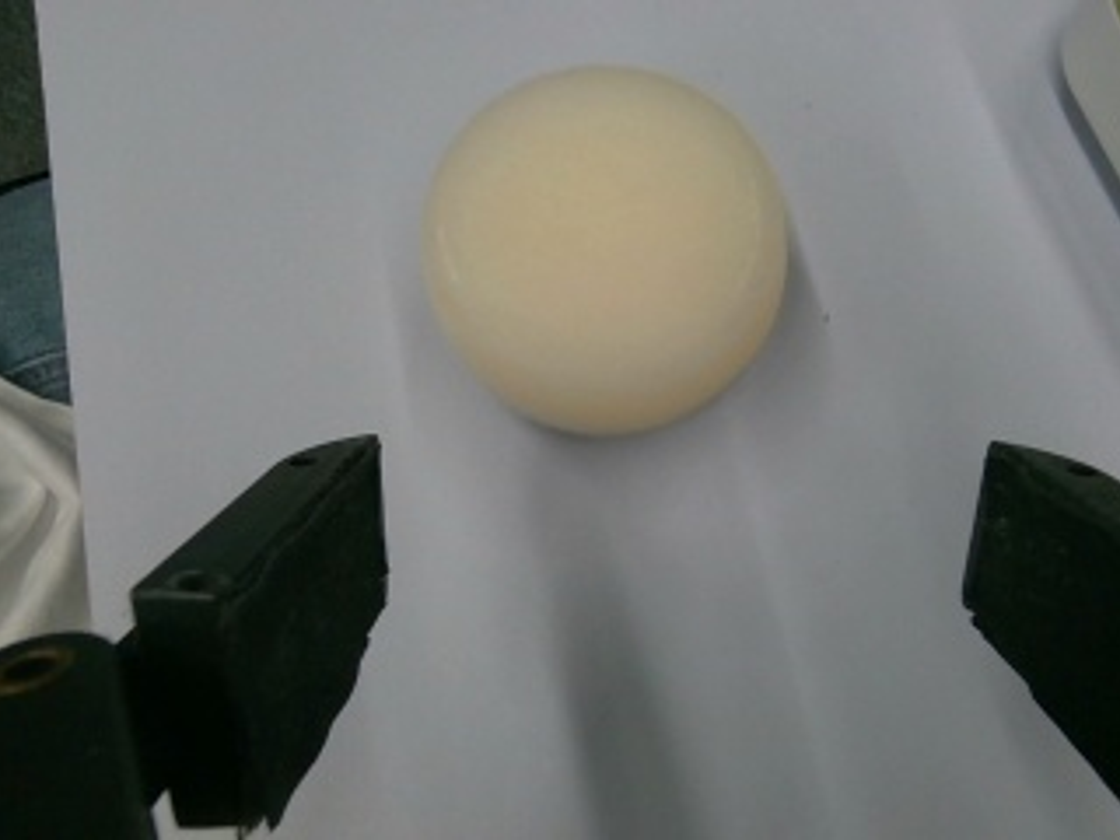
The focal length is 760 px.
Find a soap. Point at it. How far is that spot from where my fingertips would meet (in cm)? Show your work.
Where the fingertips would meet: at (660, 478), depth: about 11.2 cm
Soap: at (603, 222), depth: about 12.6 cm
Ahead = object depth - fingertip depth = 12.6 - 11.2 = 1.4 cm
Right of the fingertips: about -0.8 cm
Down from the fingertips: about -4.1 cm
Total distance = sqrt(ahead^2 + right^2 + down^2) = sqrt(1.4^2 + (-0.8)^2 + (-4.1)^2) = 4.4 cm
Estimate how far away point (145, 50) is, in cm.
18.0
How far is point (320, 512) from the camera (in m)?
0.08
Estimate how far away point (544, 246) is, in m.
0.13
